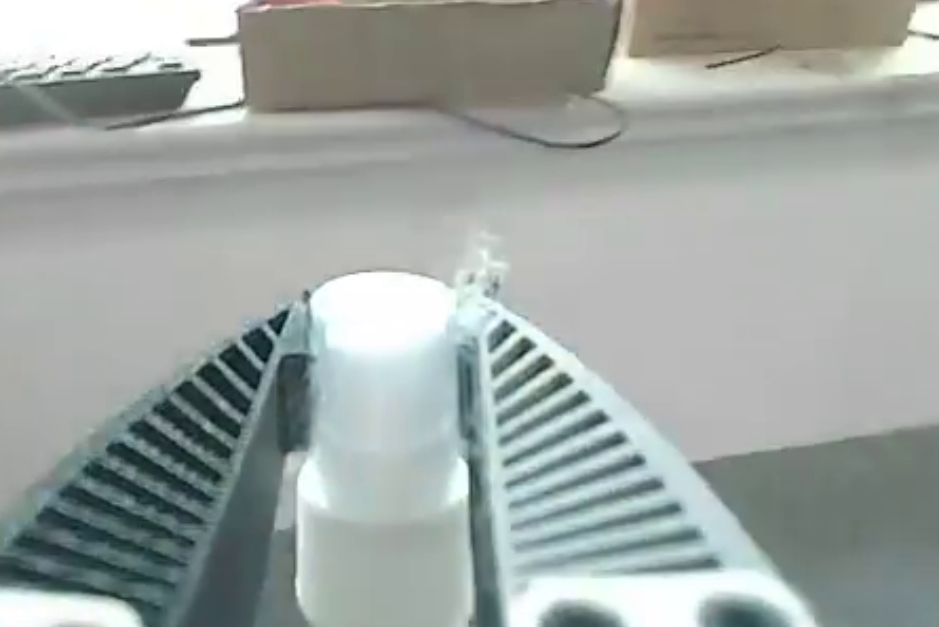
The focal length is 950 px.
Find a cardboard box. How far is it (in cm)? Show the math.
Position in the image: (461, 34)
Edge pixels: (241, 42), (617, 27)
Span in the image = sqrt((617 - 241)^2 + (42 - 27)^2) = 376 px
Physical span ≈ 19.4 cm
Distance from the camera = focal length * physical span / span in the image = 950 * 19.4 / 376 = 49.0 cm
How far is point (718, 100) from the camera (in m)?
0.548
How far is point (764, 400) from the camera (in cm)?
62.2
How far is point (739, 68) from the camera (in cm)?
58.0
